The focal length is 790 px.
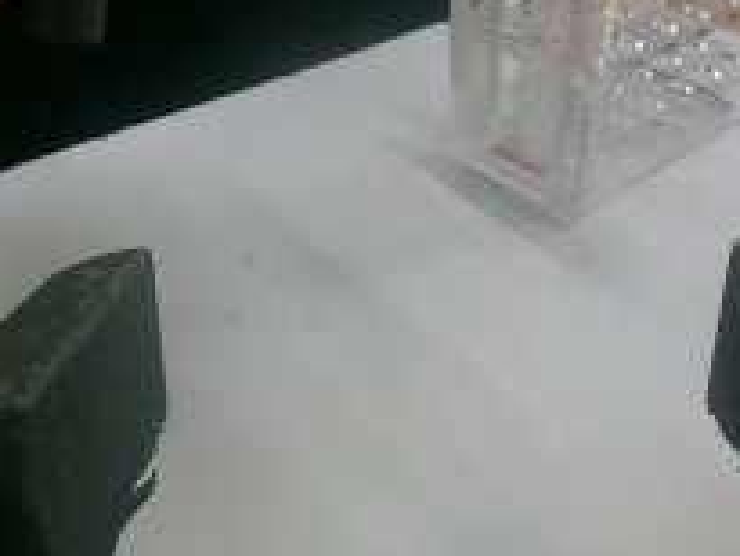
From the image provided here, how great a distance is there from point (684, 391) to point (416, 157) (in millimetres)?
190

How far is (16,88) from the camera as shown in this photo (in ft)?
3.12

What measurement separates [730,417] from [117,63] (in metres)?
0.99

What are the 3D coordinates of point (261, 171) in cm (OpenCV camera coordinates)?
(-5.6, -5.5, 40.7)

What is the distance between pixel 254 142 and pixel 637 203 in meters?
0.20

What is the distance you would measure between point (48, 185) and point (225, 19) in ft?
2.13

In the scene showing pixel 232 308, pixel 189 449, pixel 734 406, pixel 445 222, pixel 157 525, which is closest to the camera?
pixel 734 406

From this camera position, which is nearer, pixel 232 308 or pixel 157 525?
pixel 157 525

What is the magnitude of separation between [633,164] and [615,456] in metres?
0.17

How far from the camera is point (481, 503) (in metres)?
0.24

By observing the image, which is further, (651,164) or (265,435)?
(651,164)

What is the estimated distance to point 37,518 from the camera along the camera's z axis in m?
0.07

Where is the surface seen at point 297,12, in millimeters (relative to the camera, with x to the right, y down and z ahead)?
(-93, -342, 1026)

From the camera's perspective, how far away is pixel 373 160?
0.41 m

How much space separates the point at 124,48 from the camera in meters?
0.97

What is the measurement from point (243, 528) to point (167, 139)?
0.26 meters

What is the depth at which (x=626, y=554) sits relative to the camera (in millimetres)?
229

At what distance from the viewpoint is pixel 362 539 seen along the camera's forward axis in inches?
9.37

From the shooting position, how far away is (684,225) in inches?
13.82

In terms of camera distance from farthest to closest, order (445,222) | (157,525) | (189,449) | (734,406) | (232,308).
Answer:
(445,222) → (232,308) → (189,449) → (157,525) → (734,406)

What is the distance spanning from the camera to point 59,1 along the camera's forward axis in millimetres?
233

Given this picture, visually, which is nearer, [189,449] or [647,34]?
[189,449]

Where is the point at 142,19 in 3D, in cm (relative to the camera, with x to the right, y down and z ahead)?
(-27.4, -31.1, 95.8)
